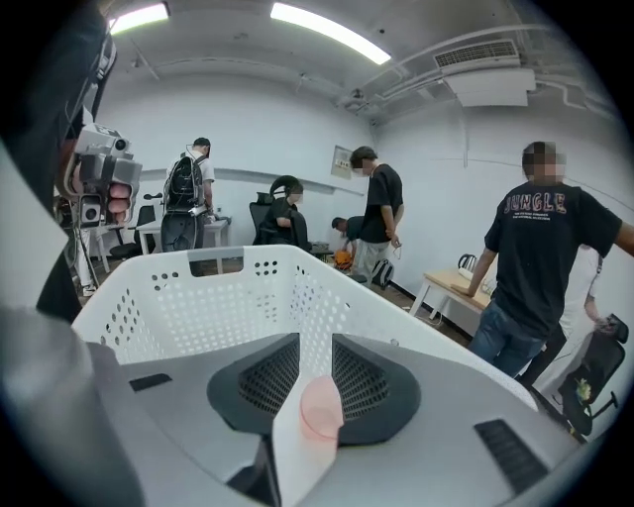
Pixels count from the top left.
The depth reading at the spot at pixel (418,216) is 6.5 feet.
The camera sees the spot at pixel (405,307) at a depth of 6.3 feet.
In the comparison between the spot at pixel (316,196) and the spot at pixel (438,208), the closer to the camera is the spot at pixel (438,208).
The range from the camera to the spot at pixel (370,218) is 4.2 feet.
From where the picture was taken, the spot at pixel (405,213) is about 7.2 feet away.
